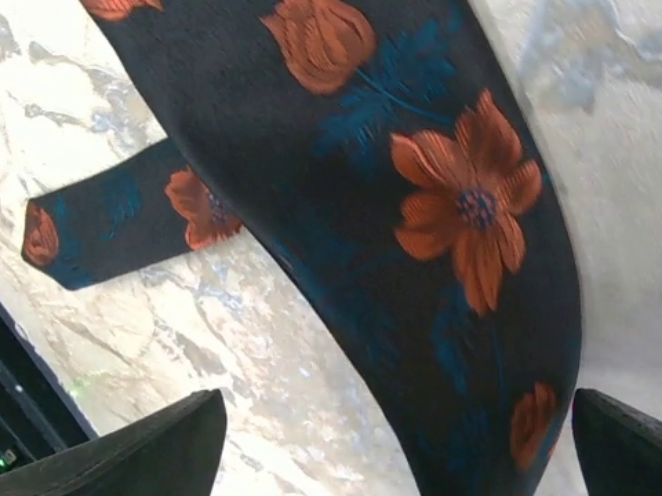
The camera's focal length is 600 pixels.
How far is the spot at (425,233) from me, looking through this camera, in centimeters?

11.9 cm.

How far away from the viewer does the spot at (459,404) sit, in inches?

4.5 in.

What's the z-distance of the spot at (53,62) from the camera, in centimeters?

18.2 cm.

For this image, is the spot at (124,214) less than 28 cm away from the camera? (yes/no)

Yes.

